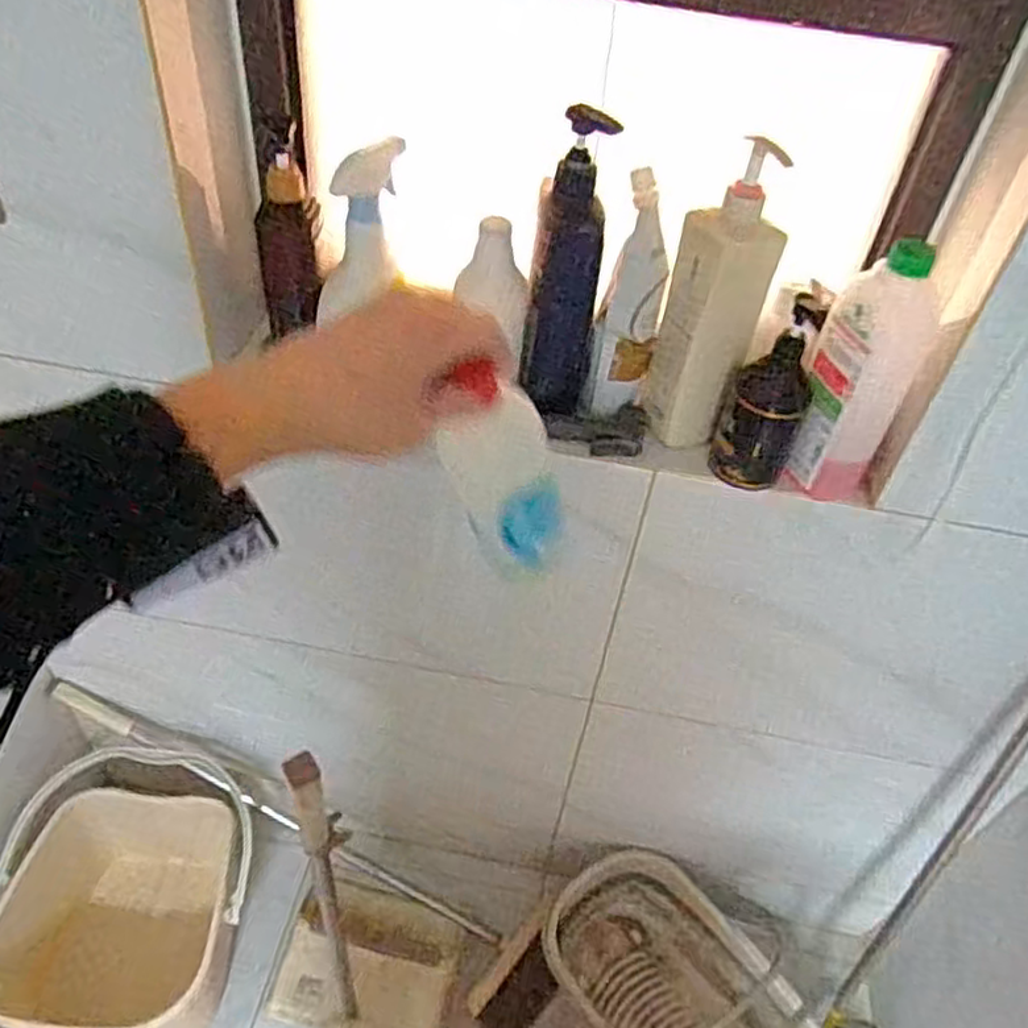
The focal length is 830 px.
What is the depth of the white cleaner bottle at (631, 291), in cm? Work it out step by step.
Endpoints: (652, 170), (595, 418)
Actual span ≈ 23.7 cm
Span in the image = √((652 - 595)² + (418 - 170)²) = 254 px
Depth = focal length × actual span / span in the image = 830 × 23.7 / 254 = 77.4 cm
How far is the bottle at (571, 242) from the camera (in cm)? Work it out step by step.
Endpoints: (590, 106), (544, 415)
Actual span ≈ 28.3 cm
Span in the image = √((590 - 544)² + (415 - 106)²) = 312 px
Depth = focal length × actual span / span in the image = 830 × 28.3 / 312 = 75.3 cm
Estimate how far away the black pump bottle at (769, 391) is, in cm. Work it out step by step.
Endpoints: (806, 291), (734, 486)
Actual span ≈ 19.1 cm
Span in the image = √((806 - 734)² + (486 - 291)²) = 208 px
Depth = focal length × actual span / span in the image = 830 × 19.1 / 208 = 76.2 cm
